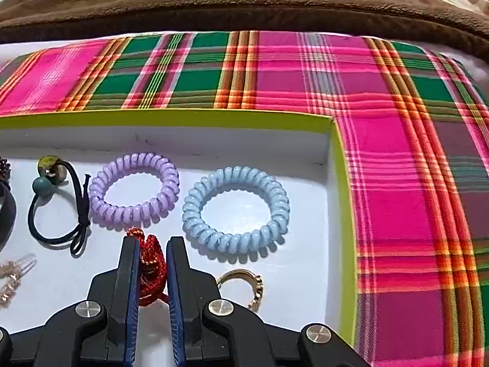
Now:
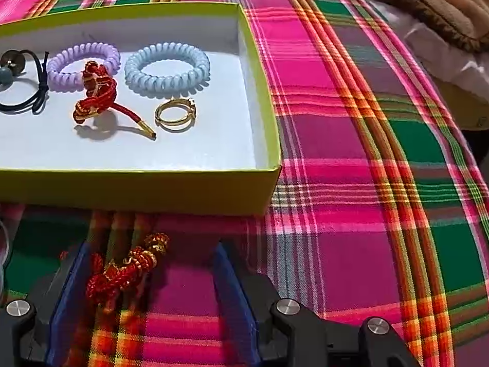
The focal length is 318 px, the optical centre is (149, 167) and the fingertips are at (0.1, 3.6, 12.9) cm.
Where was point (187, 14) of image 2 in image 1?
[267, 126]
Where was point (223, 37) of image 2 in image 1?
[309, 158]
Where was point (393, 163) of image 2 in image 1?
[468, 355]
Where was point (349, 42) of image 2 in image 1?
[452, 151]
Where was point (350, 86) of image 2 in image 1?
[449, 235]
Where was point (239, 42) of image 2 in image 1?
[329, 168]
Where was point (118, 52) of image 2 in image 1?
[177, 170]
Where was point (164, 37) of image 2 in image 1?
[236, 153]
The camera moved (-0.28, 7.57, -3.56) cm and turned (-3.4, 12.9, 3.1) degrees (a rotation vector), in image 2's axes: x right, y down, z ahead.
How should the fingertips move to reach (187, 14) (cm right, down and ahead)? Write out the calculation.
Match in image 1: (267, 126)
Lens distortion: too large to triangulate
Estimated depth ≈ 20.8 cm
Right of the camera ≈ 2.7 cm
Down from the camera ≈ -11.0 cm
From the fingertips = (right, down, depth) - fingertips = (2.7, -11.0, 20.8) - (0.1, 3.6, 12.9) = (2.6, -14.6, 7.9) cm
Between the fingers? no
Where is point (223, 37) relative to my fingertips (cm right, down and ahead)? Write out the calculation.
Match in image 1: (309, 158)
Lens distortion: too large to triangulate
Estimated depth ≈ 21.2 cm
Right of the camera ≈ 5.4 cm
Down from the camera ≈ -9.4 cm
From the fingertips = (right, down, depth) - fingertips = (5.4, -9.4, 21.2) - (0.1, 3.6, 12.9) = (5.3, -13.0, 8.3) cm
Between the fingers? no
